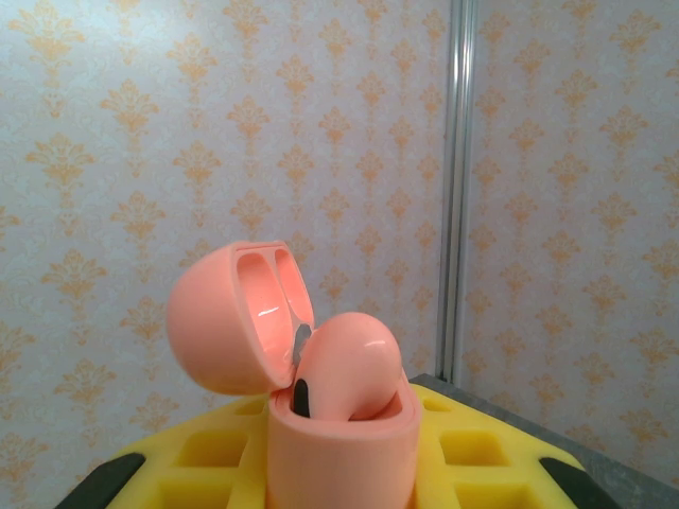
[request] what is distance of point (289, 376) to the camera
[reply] Close to 66 mm.
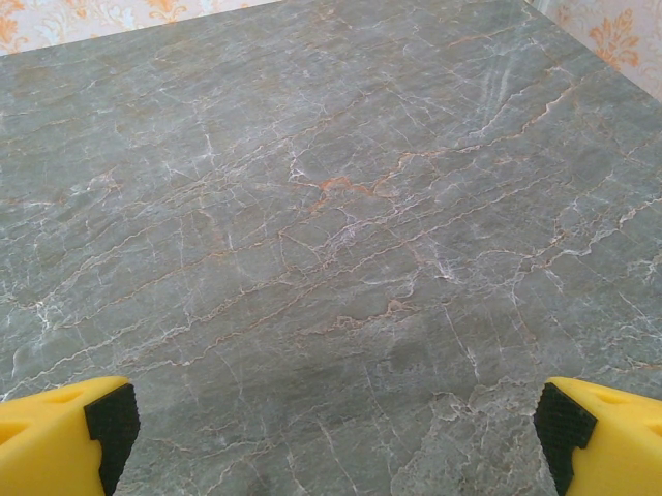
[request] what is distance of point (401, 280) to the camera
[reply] Close to 182 mm.
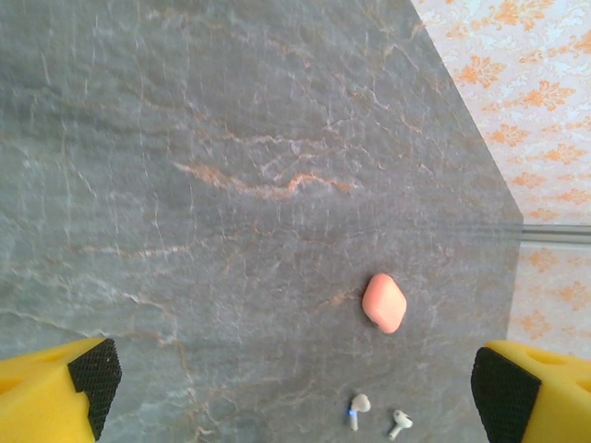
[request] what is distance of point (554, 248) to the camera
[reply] Close to 774 mm.
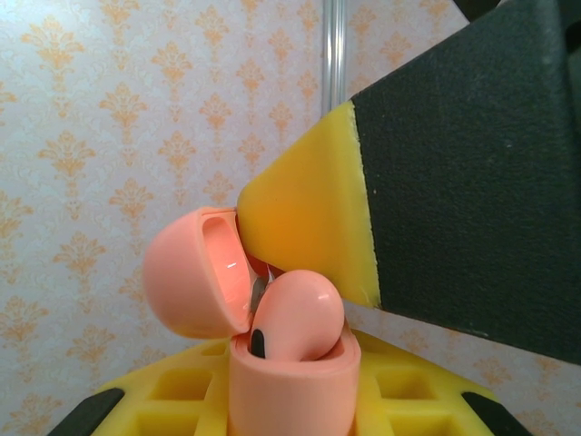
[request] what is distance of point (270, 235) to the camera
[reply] Close to 76 mm.
